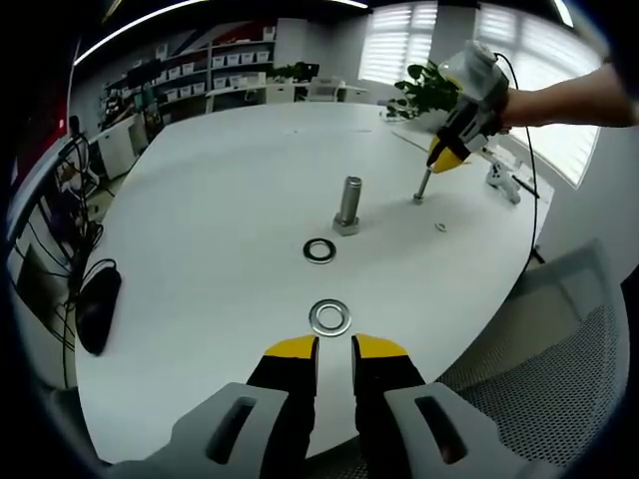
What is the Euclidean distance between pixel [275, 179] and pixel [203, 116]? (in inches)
A string stretched from pixel [275, 179] to pixel [203, 116] would measure 32.7 inches.
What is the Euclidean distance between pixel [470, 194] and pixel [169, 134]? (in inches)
A string stretched from pixel [470, 194] to pixel [169, 134] would measure 40.4 inches.
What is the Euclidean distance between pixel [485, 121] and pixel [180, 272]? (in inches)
A string stretched from pixel [485, 121] to pixel [180, 272] would measure 15.8 inches.
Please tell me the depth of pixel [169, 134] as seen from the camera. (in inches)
Measured from the camera, pixel [169, 134] is 22.5 inches away.
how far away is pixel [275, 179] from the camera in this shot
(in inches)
Pixel [275, 179] has a depth from the camera of 13.2 inches.
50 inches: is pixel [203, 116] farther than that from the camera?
no
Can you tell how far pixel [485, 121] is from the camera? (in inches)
Pixel [485, 121] has a depth from the camera of 6.8 inches.
